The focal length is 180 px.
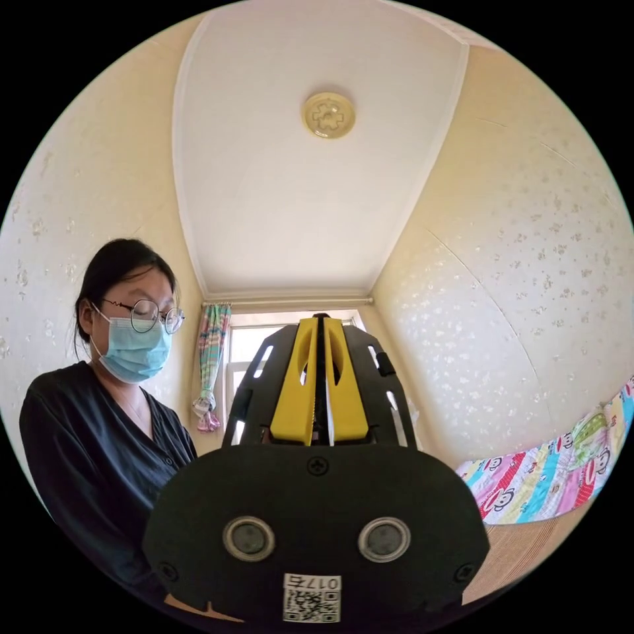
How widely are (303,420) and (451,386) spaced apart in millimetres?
2048

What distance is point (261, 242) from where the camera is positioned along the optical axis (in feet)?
6.077

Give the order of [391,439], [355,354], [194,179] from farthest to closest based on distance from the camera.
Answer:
[194,179], [355,354], [391,439]

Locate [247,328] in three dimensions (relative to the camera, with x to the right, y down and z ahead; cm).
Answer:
(-91.7, 5.9, 234.2)

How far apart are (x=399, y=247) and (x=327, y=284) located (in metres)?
1.114

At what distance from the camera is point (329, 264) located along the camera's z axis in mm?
2296

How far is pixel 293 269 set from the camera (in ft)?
7.354

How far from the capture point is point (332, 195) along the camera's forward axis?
158.7 cm

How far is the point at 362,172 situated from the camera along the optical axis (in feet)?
4.663

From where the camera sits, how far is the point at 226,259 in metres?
1.908

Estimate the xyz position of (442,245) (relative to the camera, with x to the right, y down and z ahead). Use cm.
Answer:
(129.9, -81.3, 155.3)

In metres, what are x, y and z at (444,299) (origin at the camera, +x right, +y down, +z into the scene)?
(1.296, -0.248, 1.599)

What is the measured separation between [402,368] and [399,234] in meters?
1.727

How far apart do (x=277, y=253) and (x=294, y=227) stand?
377 millimetres

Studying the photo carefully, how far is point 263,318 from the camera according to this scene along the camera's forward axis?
7.657 ft

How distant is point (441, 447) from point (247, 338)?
262.4cm

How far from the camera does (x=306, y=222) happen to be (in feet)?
5.861

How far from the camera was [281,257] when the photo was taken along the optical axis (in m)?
2.070

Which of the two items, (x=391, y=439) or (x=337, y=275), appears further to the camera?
(x=337, y=275)

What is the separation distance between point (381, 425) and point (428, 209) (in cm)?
238.5

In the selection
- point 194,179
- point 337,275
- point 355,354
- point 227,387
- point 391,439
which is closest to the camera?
point 391,439

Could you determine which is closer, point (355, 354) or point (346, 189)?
point (355, 354)

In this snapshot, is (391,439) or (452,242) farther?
(452,242)
